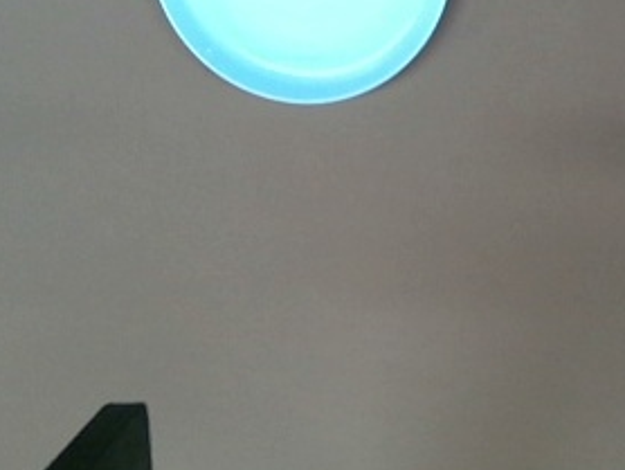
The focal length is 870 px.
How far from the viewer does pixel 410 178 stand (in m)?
0.574

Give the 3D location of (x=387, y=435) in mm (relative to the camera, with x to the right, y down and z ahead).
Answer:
(57, 145, 660)

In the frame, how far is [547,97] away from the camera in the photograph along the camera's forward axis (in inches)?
20.98

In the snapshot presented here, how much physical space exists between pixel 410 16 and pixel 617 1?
128 mm

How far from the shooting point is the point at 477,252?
1.922 ft

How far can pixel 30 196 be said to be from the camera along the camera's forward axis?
0.640 metres

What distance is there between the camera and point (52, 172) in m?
0.628

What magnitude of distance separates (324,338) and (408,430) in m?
0.094

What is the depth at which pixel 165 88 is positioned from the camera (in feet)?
1.922

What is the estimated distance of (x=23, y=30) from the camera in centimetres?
59.1

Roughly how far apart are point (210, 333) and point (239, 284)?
0.153ft

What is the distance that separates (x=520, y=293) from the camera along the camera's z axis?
0.591 meters

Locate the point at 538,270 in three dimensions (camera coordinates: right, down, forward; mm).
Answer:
(153, 25, 582)

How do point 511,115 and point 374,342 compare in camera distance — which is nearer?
point 511,115

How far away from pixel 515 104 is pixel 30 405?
430 mm

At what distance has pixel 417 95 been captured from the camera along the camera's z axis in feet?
1.807

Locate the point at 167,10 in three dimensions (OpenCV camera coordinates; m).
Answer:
(-0.088, -0.138, 0.542)

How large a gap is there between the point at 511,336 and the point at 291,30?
257mm

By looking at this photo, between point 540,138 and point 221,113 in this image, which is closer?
point 540,138

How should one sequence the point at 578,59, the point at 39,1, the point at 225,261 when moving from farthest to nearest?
the point at 225,261 > the point at 39,1 > the point at 578,59

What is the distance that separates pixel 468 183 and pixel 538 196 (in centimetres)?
4.7

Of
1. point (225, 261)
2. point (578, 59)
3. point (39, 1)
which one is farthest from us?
point (225, 261)

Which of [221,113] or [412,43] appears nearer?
[412,43]
